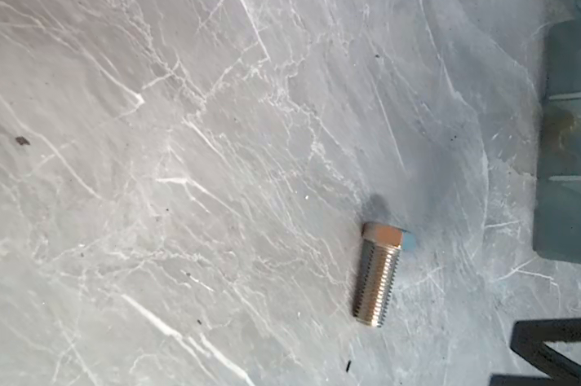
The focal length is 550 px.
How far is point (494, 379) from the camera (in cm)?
25.2
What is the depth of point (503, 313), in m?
0.429
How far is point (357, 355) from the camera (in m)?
0.295
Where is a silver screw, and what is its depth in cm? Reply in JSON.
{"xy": [388, 240], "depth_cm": 28.2}
